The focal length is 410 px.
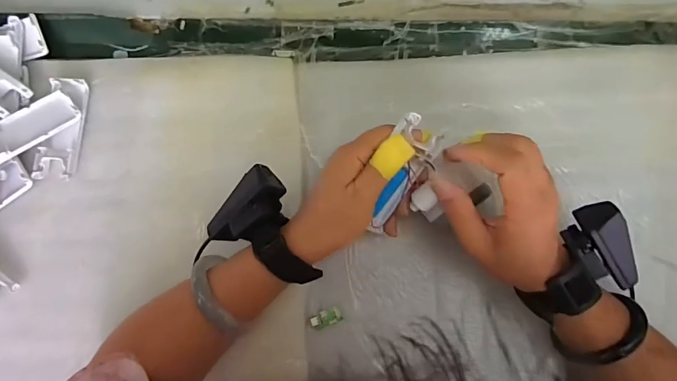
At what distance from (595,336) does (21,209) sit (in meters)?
0.527

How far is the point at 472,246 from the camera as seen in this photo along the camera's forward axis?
1.003ft

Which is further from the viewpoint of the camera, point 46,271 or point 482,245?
point 46,271

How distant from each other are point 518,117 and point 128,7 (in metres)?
0.424

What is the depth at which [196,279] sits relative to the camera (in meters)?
0.316

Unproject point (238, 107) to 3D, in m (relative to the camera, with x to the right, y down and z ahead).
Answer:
(-0.101, -0.084, 0.404)

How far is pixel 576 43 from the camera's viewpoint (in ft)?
1.362

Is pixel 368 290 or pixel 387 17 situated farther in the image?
pixel 387 17

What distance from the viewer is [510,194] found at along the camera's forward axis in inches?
10.87

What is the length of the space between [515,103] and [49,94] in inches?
18.45

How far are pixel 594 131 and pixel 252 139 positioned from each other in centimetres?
32.9

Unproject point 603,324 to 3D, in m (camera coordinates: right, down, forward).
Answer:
(0.207, 0.105, 0.327)

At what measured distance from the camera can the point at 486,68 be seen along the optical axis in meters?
0.415

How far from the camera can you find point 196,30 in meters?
0.429

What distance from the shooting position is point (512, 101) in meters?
0.407

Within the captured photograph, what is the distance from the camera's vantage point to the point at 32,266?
38.1cm

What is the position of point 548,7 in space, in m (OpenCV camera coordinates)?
(0.216, -0.189, 0.428)

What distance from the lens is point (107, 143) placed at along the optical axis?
0.400m

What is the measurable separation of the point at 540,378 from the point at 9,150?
0.537 meters

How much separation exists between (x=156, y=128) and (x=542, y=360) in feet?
1.390

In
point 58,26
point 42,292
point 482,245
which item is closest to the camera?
point 482,245

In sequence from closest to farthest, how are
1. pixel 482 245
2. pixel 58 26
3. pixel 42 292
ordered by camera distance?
pixel 482 245 < pixel 42 292 < pixel 58 26
